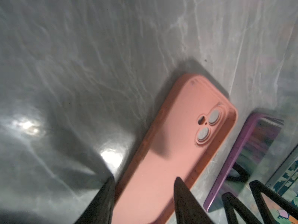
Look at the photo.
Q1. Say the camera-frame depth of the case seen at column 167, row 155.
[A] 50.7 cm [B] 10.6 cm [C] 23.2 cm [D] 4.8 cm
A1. B

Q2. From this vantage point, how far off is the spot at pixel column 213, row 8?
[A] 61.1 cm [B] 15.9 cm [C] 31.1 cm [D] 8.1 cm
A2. D

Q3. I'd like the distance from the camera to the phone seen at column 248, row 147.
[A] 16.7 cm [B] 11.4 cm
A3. A

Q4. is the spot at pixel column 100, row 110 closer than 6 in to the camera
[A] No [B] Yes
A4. B

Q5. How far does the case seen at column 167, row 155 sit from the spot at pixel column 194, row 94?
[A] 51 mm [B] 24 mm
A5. A

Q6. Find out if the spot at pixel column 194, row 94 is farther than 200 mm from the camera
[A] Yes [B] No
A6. B

